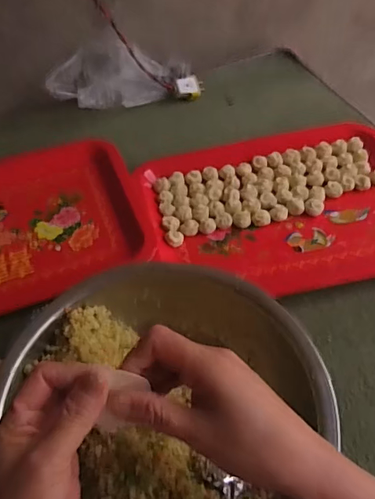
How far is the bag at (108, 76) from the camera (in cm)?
73.9
